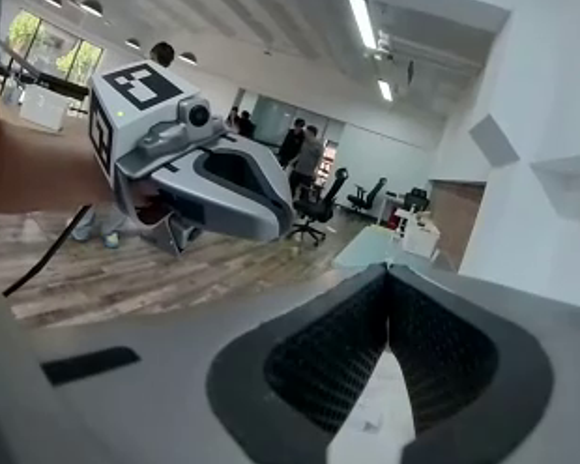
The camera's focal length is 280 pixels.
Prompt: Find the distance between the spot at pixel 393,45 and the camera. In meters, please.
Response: 2.544 m.

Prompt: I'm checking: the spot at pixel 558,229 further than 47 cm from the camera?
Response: Yes.

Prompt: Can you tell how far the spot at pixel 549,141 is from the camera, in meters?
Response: 0.561 m.

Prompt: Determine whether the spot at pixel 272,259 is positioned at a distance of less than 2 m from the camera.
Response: No.

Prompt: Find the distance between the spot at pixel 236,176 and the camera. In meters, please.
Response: 0.245 m.

